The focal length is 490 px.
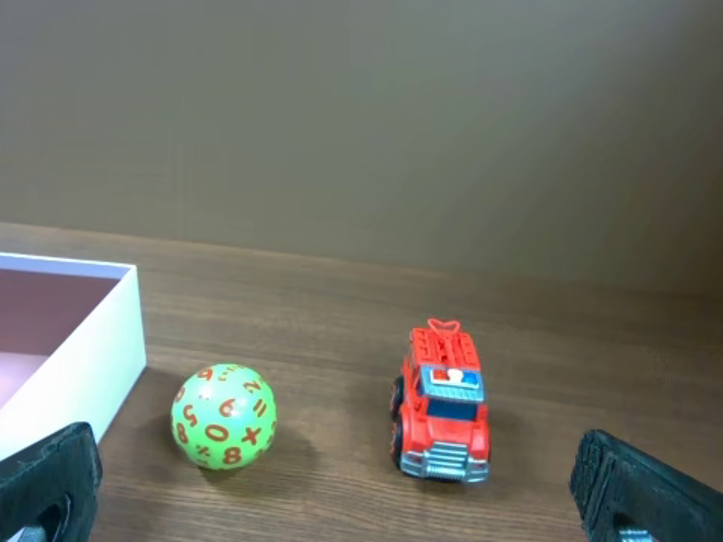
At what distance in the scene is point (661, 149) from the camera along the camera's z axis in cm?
56.6

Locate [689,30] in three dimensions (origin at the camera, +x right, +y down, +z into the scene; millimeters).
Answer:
(338, -248, 511)

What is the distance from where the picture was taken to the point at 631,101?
0.542 meters

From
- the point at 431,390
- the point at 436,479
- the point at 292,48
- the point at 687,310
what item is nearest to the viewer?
the point at 431,390

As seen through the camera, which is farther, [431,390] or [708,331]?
[708,331]

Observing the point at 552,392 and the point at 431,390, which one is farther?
the point at 552,392

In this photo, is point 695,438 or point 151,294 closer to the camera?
point 695,438

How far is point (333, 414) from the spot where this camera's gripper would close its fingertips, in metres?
0.279

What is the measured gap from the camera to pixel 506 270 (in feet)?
2.075

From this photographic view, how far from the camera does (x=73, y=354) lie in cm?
26.6

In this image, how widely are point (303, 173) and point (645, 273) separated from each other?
0.453 metres

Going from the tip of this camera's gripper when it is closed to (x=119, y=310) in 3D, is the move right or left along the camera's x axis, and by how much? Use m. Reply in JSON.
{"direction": "left", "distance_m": 0.161}

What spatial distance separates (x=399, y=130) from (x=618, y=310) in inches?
12.97

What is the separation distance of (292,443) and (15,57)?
52.9 cm

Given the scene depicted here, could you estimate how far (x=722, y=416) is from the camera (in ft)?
1.372

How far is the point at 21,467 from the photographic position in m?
0.071

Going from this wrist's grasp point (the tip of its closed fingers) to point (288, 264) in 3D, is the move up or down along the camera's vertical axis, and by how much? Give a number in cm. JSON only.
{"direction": "up", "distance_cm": 4.3}

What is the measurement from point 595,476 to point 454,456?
22.6 centimetres

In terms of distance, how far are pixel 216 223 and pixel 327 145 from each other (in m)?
0.173

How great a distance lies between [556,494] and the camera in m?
0.323

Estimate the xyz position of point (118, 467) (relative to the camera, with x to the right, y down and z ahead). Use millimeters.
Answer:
(-152, 123, 298)

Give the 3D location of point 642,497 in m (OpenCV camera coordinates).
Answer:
(0.043, 0.035, 0.076)

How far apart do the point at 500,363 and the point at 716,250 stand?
379 mm

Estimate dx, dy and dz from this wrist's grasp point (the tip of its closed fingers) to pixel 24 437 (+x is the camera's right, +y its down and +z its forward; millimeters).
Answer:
(-157, 45, 131)

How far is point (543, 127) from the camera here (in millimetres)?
554

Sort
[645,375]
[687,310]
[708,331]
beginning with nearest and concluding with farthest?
[645,375]
[708,331]
[687,310]

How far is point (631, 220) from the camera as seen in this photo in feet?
1.978
